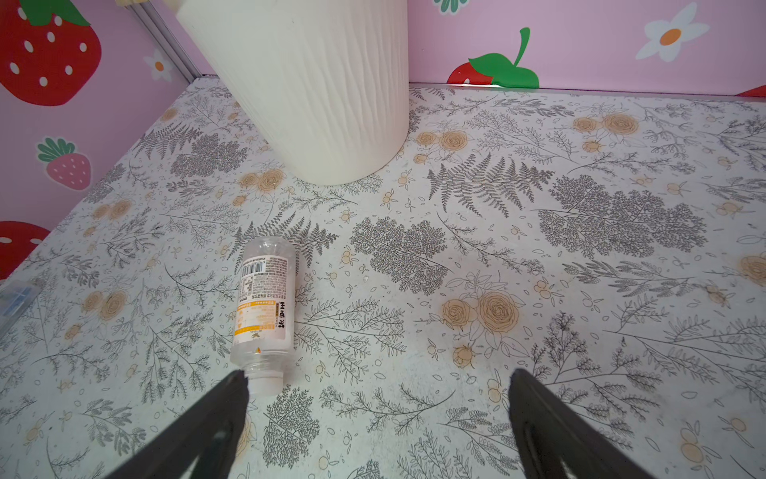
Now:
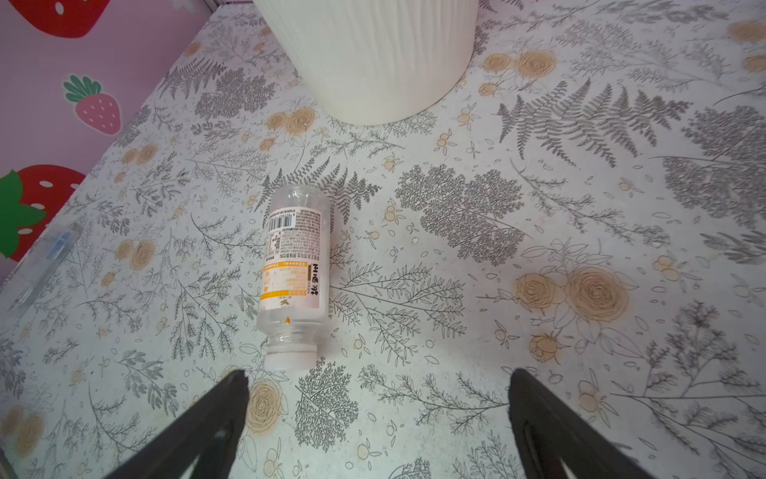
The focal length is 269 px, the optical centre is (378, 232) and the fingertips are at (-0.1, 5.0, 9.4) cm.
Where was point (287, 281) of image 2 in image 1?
[258, 318]
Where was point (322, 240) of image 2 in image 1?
[288, 282]
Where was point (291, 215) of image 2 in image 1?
[262, 262]
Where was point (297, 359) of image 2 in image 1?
[266, 384]
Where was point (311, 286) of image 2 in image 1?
[278, 320]
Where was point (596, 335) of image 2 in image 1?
[498, 343]
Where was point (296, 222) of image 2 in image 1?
[266, 267]
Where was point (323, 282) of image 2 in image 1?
[289, 318]
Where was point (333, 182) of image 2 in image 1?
[298, 232]
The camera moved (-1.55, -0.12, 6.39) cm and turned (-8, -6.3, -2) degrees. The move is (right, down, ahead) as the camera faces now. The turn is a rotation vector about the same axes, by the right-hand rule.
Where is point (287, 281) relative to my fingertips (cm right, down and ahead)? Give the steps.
In image 1: (258, 318)
Lens distortion: small, but non-square pixels can throw off triangulation
Estimated depth ≈ 21.3 cm
Right of the camera ≈ -7.2 cm
Down from the camera ≈ 3.6 cm
Offset = (right, down, depth) − fingertips = (-7.2, 3.6, 21.3) − (-0.1, 5.0, 9.4) = (-7.1, -1.4, 11.9) cm
Would closing now pinch that exact spot? no
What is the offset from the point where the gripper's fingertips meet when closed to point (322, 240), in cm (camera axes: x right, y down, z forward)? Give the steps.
In image 1: (288, 282)
Lens distortion: small
Without the rotation = (288, 282) rotated by (8, 6.3, 2) degrees = (320, 240)
Shift in x = 320 − 322 = -2 px, too small to triangulate
Estimated depth ≈ 24.3 cm
Right of the camera = (x − centre x) × depth / focal length = (322 − 378) × 24.3 / 269 = -5.1 cm
Down from the camera = (y − centre y) × depth / focal length = (240 − 232) × 24.3 / 269 = 0.7 cm
Offset = (right, down, depth) − fingertips = (-5.1, 0.7, 24.3) − (-0.1, 5.0, 9.4) = (-5.0, -4.3, 14.9) cm
Would closing now pinch that exact spot? no
